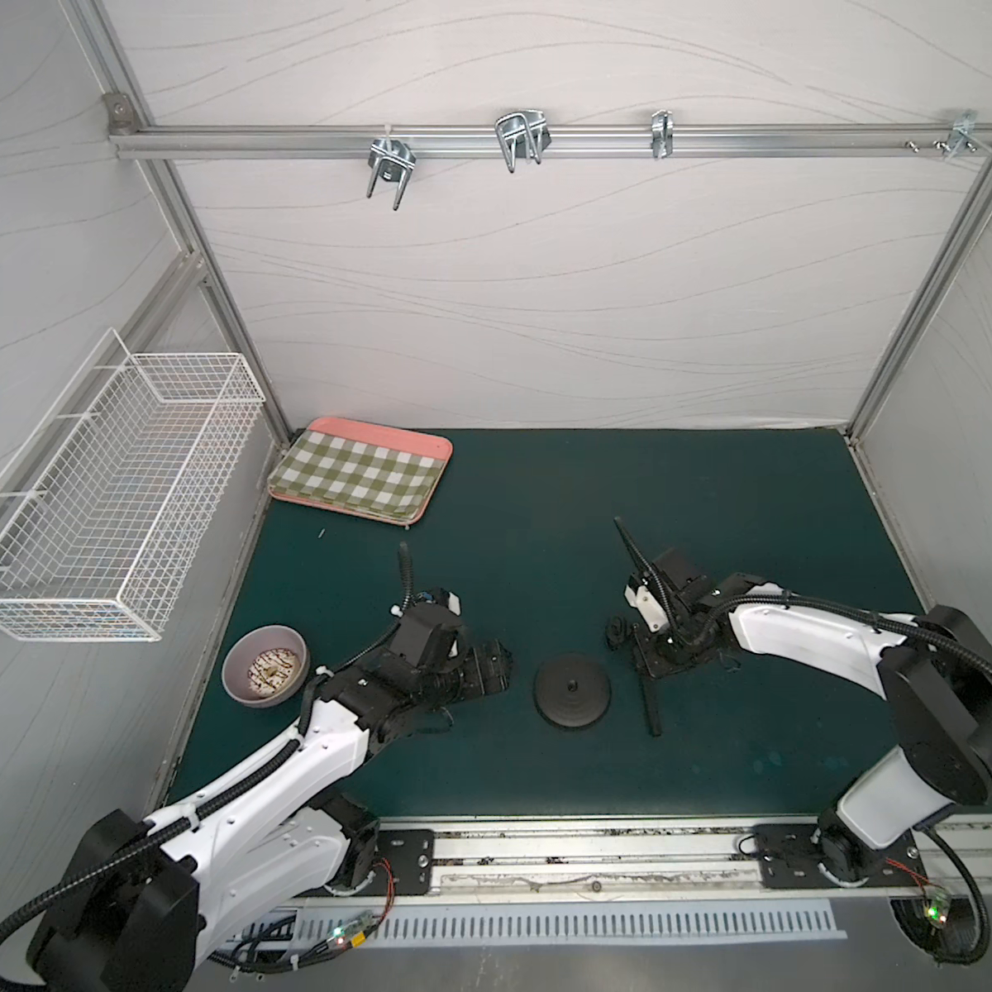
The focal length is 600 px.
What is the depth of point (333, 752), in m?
0.538
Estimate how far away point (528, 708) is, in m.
0.882
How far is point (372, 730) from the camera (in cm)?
57.2
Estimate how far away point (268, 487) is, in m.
1.130
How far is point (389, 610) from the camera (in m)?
0.660
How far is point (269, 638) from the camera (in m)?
0.886
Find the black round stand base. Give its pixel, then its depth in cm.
(567, 692), 88.2 cm
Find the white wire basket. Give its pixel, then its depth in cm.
(97, 519), 70.2 cm
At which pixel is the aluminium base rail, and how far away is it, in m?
(466, 867), 0.765 m
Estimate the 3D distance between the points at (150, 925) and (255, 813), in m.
0.089
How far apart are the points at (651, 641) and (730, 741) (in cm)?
19.9
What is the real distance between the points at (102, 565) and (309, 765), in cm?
35.5
